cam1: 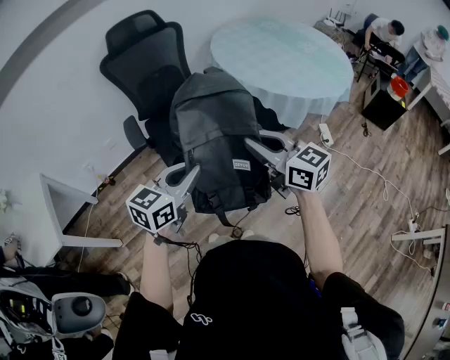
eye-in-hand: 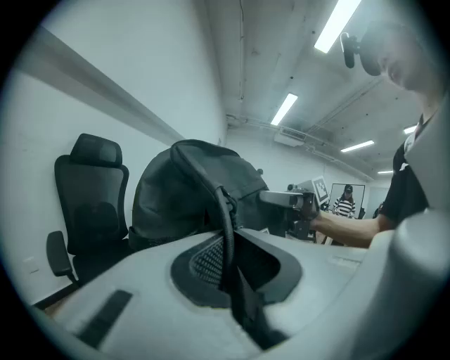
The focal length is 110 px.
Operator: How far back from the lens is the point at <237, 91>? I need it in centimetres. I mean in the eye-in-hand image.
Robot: 211
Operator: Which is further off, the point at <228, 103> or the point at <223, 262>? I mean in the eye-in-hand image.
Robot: point at <228, 103>
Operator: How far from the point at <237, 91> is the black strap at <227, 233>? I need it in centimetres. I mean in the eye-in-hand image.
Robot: 296
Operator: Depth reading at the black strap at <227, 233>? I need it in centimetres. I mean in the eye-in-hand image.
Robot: 10
